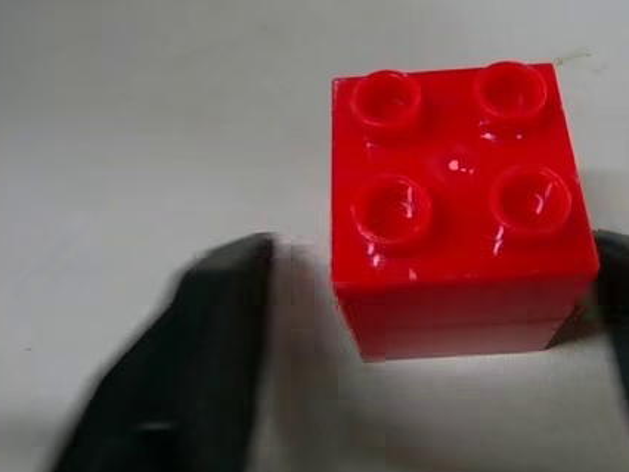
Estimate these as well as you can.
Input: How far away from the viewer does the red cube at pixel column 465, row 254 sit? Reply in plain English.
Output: The red cube at pixel column 465, row 254 lies at roughly 7.5 cm from the camera.
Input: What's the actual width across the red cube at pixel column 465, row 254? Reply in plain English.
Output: Side to side, the width of the red cube at pixel column 465, row 254 is about 3.3 cm.
